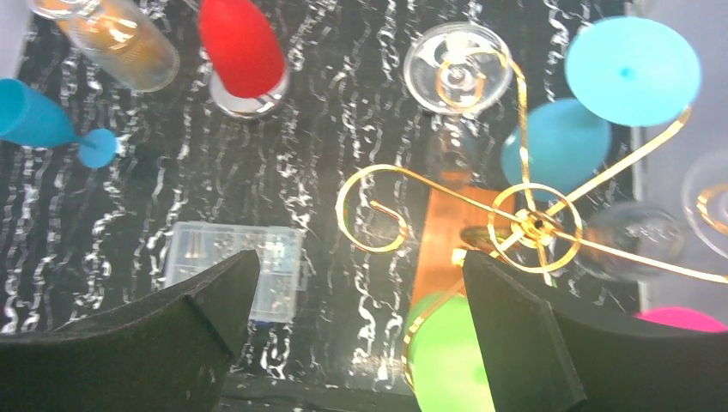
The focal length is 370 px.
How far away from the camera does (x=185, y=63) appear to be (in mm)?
674

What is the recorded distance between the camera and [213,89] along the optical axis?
638 mm

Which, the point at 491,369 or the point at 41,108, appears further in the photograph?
the point at 41,108

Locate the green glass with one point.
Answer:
(438, 361)

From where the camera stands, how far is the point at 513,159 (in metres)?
0.361

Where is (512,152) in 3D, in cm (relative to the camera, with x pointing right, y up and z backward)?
(14.4, 5.6, -36.1)

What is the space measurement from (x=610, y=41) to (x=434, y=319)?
208 millimetres

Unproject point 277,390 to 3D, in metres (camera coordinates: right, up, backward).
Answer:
(-0.129, -0.268, -0.550)

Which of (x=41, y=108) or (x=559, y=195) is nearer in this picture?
(x=559, y=195)

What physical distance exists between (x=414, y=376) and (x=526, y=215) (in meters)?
0.120

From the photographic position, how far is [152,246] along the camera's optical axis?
0.614 m

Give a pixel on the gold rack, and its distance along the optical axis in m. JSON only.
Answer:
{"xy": [534, 223], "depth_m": 0.232}

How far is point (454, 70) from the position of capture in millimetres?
255

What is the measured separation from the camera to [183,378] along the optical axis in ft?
0.289

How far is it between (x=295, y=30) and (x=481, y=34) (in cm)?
49.8

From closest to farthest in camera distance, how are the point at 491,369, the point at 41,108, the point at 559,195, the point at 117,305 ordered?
the point at 491,369
the point at 559,195
the point at 41,108
the point at 117,305

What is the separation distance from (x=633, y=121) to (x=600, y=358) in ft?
0.690

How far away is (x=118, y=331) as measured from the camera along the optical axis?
0.226 feet

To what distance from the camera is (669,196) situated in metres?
0.501
